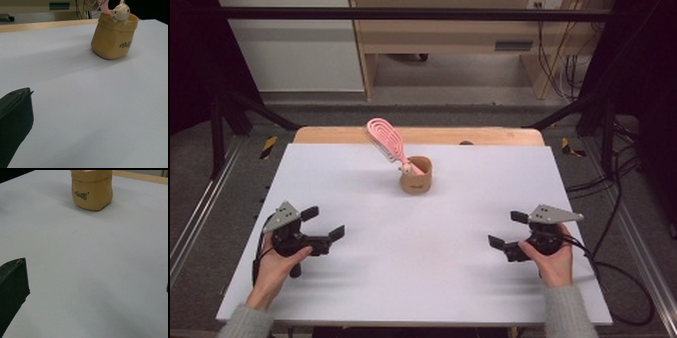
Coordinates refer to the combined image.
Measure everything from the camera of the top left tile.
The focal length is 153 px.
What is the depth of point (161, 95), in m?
0.246
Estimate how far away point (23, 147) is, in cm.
14.6
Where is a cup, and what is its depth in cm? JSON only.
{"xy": [114, 35], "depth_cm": 27.4}
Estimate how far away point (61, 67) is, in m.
0.260
